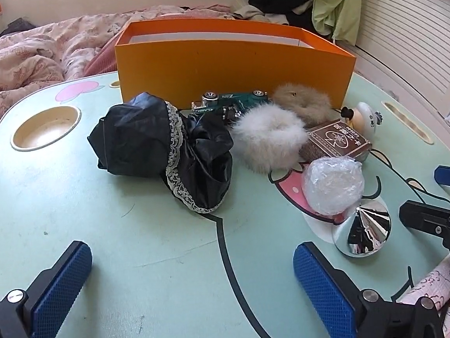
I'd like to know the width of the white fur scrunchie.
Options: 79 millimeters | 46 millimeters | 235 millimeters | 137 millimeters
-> 46 millimeters
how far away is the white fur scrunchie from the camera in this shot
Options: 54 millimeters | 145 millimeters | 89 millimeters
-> 145 millimeters
